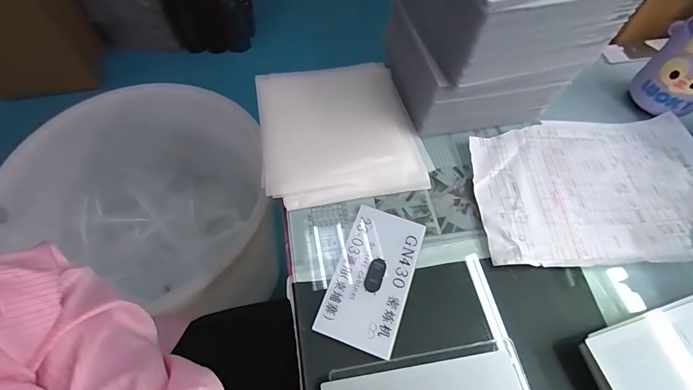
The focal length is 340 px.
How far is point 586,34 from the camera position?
1.171 feet

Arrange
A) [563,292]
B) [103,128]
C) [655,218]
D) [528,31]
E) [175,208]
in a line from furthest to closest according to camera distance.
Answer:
[175,208] > [103,128] > [655,218] > [563,292] > [528,31]

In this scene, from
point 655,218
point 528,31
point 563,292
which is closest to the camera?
point 528,31

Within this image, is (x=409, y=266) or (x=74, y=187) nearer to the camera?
(x=409, y=266)

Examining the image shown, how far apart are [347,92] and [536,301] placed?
35.0cm

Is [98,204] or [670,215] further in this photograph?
[98,204]

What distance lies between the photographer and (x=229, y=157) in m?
0.836

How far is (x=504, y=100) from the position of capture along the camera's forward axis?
421mm

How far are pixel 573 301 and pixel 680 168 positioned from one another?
0.241 metres

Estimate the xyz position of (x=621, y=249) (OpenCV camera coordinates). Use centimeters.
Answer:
(31.5, 6.3, 38.9)

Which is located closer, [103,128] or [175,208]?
[103,128]

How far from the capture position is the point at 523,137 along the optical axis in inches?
18.37

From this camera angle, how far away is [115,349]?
1.012 feet

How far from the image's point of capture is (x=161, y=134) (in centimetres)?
76.4

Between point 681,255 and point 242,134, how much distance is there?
78.5 centimetres

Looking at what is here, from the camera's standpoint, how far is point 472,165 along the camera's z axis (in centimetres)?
43.8

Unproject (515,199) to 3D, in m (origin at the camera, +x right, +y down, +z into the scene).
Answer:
(0.206, 0.006, 0.415)

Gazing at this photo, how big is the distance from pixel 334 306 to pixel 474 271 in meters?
0.159

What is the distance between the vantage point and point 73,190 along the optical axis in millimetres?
724

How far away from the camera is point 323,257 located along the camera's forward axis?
37.7 cm

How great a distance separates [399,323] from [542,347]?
0.150m

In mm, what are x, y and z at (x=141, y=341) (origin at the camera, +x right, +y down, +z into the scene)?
(-198, 142, 329)

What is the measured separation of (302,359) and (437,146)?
1.020 ft
